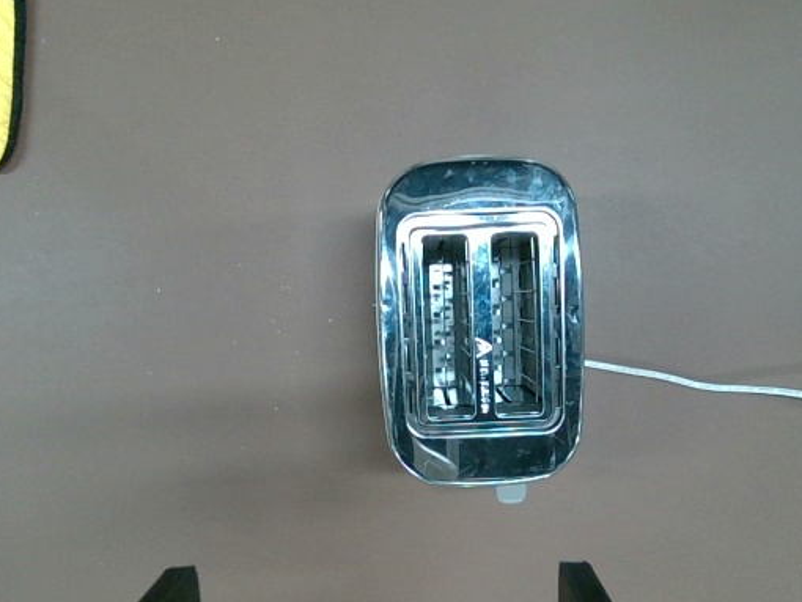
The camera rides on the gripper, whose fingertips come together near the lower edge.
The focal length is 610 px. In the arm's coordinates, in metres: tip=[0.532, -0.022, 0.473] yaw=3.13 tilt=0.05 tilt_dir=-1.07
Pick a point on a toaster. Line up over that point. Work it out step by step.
Toaster: pixel (477, 252)
Spot straight below the gripper: (412, 403)
Offset right in the picture ~ 0.050 m
Offset up in the picture ~ 0.113 m
Picture right, in the arm's axes = (cos(yaw), sin(yaw)) = (cos(3.13), sin(3.13)) = (-1.000, 0.012)
Picture up, in the arm's axes = (-sin(yaw), cos(yaw)) = (-0.012, -1.000)
Move = offset right * picture right + offset up * picture up = 0.050 * (-1.000, 0.012) + 0.113 * (-0.012, -1.000) = (-0.051, -0.112) m
Target = tip + move = (0.532, -0.022) + (-0.051, -0.112) = (0.481, -0.134) m
Distance to move = sqrt((-0.051)**2 + (-0.112)**2) = 0.123 m
Lined up before the move (within 0.02 m)? 0.123 >= 0.02, so no
